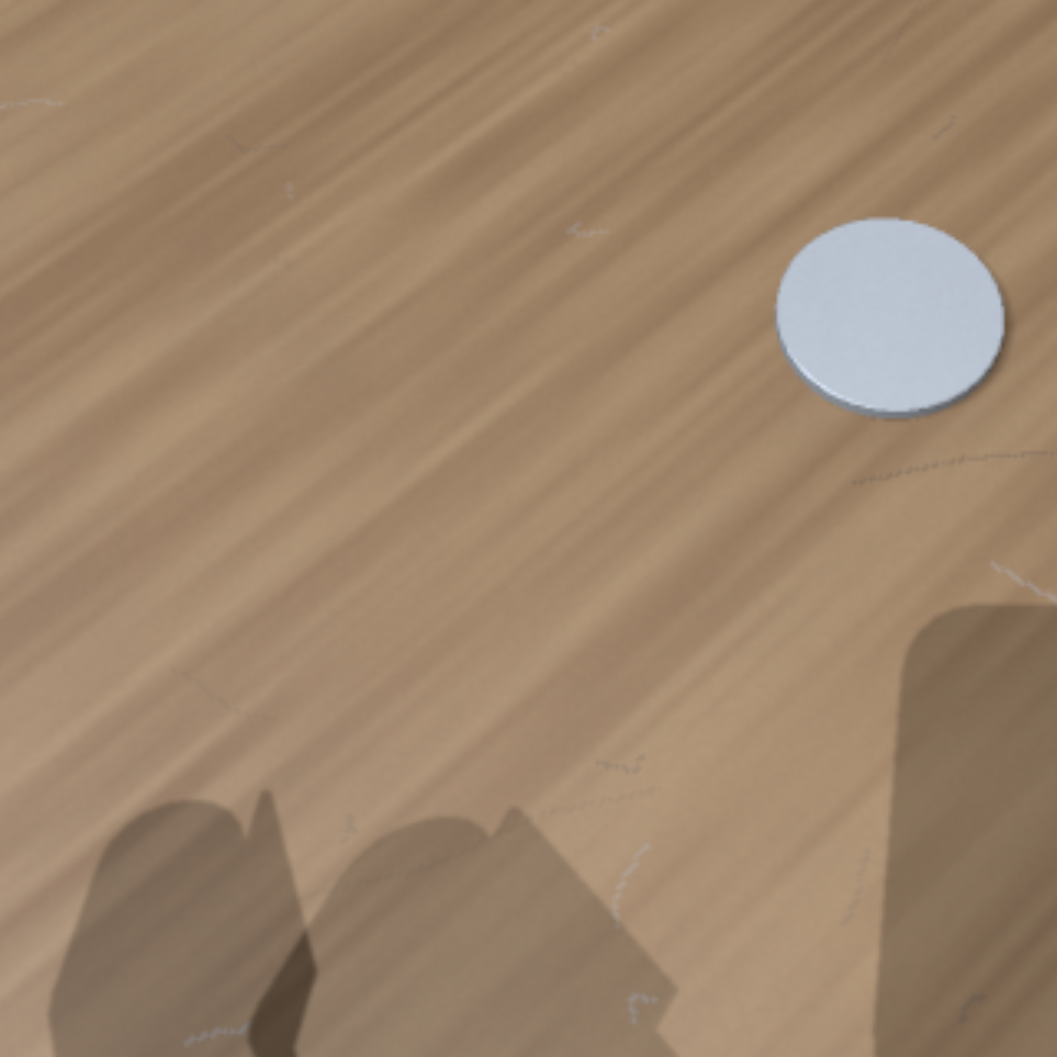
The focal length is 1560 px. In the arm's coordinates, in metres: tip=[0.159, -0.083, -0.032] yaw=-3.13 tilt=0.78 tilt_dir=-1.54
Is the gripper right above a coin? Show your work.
Coin: pixel (890, 317)
Going straight down, the gripper lands at: (655, 1032)
Gap right in the image ≈ 0.024 m
Gap up in the image ≈ 0.067 m
Image right, in the arm's axes = (cos(yaw), sin(yaw)) = (cos(-3.13), sin(-3.13)) = (-1.000, -0.012)
Image up, in the arm's axes = (-sin(yaw), cos(yaw)) = (0.012, -1.000)
Move = gap right · image right + gap up · image up = 0.024 · (-1.000, -0.012) + 0.067 · (0.012, -1.000) = (-0.023, -0.067) m
Target = tip + move = (0.159, -0.083) + (-0.023, -0.067) = (0.136, -0.150) m
Distance to move = √((-0.023)² + (-0.067)²) = 0.071 m
Lined up (within 0.02 m)? 0.071 ≥ 0.02, so no
